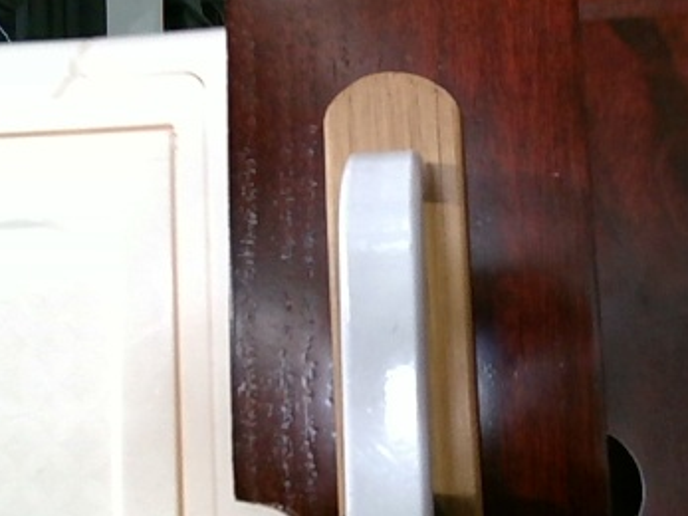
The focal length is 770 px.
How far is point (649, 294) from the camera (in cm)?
25.7
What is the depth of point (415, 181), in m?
0.122
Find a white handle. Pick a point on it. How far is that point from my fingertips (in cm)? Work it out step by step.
Where the fingertips would meet: pixel (392, 489), depth ≈ 16.3 cm
White handle: pixel (389, 411), depth ≈ 11.6 cm
Ahead = object depth - fingertip depth = 11.6 - 16.3 = -4.7 cm
Right of the fingertips ≈ 0.3 cm
Down from the fingertips ≈ -2.7 cm
Straight-line distance = sqrt(ahead^2 + right^2 + down^2) = sqrt((-4.7)^2 + 0.3^2 + (-2.7)^2) = 5.4 cm
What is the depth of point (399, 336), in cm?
11.7
